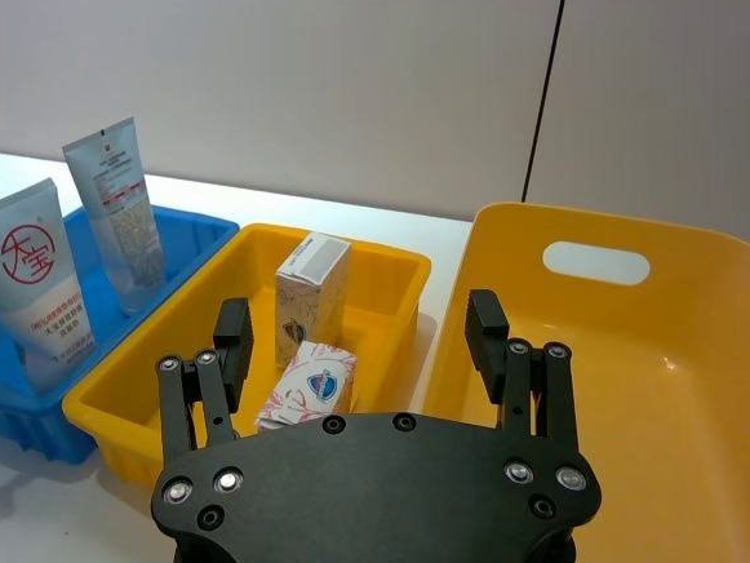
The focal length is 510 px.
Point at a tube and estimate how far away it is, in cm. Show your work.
Position in the image: (102, 162)
Opposite edges: (92, 230), (150, 208)
Size in the image = √((150 - 92)² + (230 - 208)²) = 62 px
Physical size ≈ 4.6 cm
Distance from the camera = focal length · physical size / size in the image = 510 · 4.6 / 62 = 37.8 cm
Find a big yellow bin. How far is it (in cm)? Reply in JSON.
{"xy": [660, 344], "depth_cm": 41.6}
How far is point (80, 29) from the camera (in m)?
0.63
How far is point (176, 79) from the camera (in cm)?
63.0
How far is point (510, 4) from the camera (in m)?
0.47
